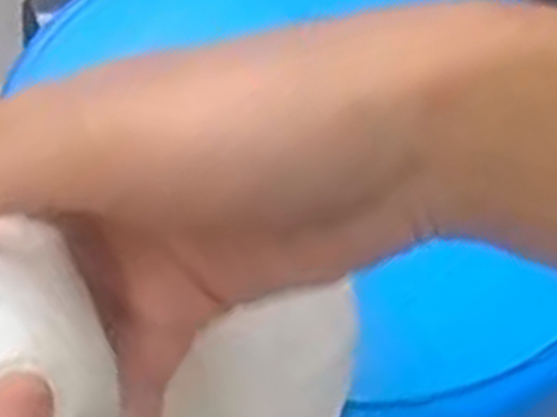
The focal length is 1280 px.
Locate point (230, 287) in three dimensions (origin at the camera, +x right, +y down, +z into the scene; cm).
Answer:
(-1.2, 2.0, 32.7)

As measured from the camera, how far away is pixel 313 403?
0.402m

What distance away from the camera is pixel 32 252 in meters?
0.286

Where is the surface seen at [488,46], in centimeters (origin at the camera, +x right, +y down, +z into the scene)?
(4.4, -3.4, 28.3)

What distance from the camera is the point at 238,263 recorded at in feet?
1.068

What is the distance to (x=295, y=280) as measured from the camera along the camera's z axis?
32.1 centimetres

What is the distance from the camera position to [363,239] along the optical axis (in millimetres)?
308

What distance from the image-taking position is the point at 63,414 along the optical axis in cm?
28.5

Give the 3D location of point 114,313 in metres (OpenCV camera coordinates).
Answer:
(-0.043, 0.027, 0.329)

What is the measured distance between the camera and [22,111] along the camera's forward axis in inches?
10.20

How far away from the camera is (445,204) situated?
0.301 metres

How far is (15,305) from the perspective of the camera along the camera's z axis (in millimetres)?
277
